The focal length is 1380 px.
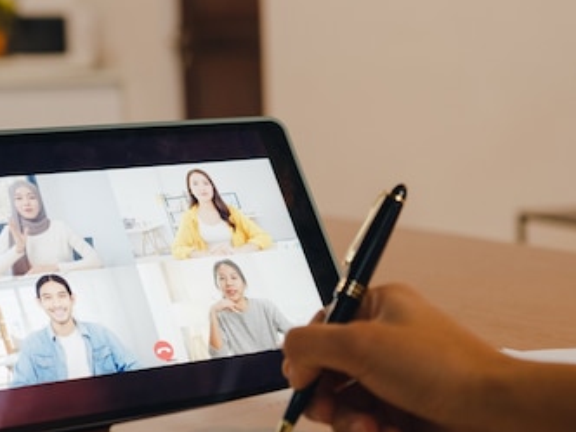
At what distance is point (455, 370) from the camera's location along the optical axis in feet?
2.00

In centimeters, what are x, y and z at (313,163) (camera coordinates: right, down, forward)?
(8, -16, 428)

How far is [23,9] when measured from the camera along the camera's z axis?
17.7 feet

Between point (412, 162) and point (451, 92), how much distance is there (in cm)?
27

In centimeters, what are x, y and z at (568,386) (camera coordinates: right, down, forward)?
(12, 7, 60)

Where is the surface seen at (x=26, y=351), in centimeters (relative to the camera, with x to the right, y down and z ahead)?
(-13, 7, 71)

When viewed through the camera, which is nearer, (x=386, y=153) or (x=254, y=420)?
(x=254, y=420)

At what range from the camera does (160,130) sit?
0.83 m

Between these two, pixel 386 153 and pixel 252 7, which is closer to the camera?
pixel 386 153

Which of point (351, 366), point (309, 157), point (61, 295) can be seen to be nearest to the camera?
point (351, 366)

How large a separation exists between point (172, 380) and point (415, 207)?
10.2ft

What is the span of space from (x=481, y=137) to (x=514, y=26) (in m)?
0.31

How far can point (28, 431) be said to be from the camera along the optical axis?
2.32ft

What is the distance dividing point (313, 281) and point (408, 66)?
3.03m

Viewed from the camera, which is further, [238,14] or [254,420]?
[238,14]

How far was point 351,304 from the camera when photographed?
66cm

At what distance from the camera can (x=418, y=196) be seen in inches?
150

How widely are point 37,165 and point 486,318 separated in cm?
38

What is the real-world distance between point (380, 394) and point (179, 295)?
192 mm

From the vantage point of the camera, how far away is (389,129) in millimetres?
3919

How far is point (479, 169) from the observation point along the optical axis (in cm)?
357

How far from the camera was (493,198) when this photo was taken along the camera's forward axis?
139 inches

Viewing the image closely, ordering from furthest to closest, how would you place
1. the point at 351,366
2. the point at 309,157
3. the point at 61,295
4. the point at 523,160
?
1. the point at 309,157
2. the point at 523,160
3. the point at 61,295
4. the point at 351,366
